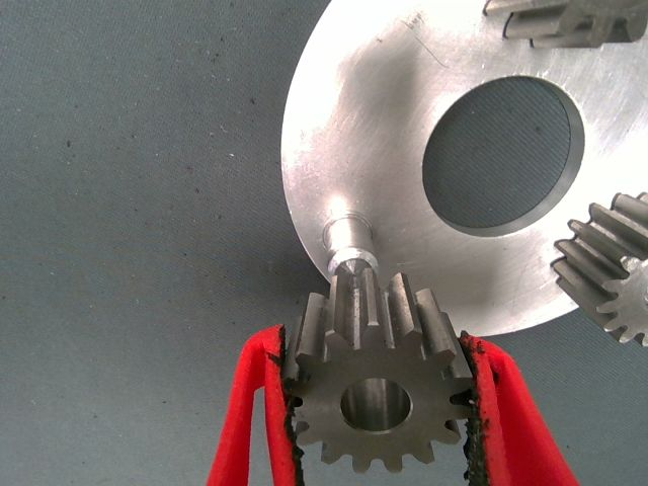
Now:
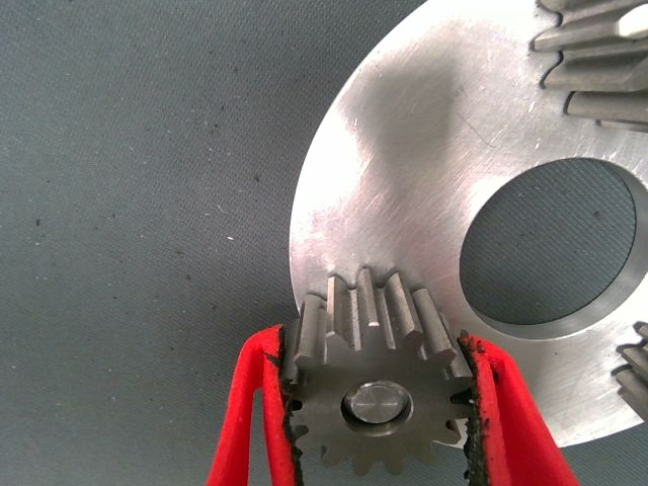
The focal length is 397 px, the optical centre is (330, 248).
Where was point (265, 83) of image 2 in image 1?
[257, 16]
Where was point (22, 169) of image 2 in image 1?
[54, 96]
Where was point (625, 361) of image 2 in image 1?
[561, 254]
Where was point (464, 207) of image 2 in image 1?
[424, 120]
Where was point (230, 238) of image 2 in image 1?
[231, 154]
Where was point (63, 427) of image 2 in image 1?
[95, 328]
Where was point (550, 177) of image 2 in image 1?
[496, 95]
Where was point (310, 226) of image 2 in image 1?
[298, 140]
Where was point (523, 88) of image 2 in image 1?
[470, 15]
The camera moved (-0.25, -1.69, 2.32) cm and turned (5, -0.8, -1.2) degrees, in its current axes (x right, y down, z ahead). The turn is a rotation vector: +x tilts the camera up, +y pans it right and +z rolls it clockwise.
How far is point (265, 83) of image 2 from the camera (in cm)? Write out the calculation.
Match in image 1: (257, 16)
Lens distortion: small
With the camera's turn undone = (257, 16) rotated by (-5, 0.8, 1.2) degrees = (270, 59)
Disparity in y = 59 − 83 = -24 px
Pixels from centre = 59 − 248 = -189 px
Depth = (focal length × move down − pixels from centre × move ahead) ÷ disparity = (397 × (-1.69) − (-189) × 2.32) ÷ (-24) = (-670.93 − (-438.48)) ÷ (-24) = -232.45 ÷ (-24) = 9.7 cm
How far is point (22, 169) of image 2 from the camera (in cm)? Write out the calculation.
Match in image 1: (54, 96)
Lens distortion: small
With the camera's turn undone = (54, 96) rotated by (-5, 0.8, 1.2) degrees = (73, 130)
Disparity in x = 73 − 22 = 51 px
Pixels from centre = 73 − 330 = -257 px
Depth = (focal length × move right − pixels from centre × move ahead) ÷ disparity = (397 × (-0.25) − (-257) × 2.32) ÷ 51 = (-99.25 − (-596.24)) ÷ 51 = 496.99 ÷ 51 = 9.7 cm
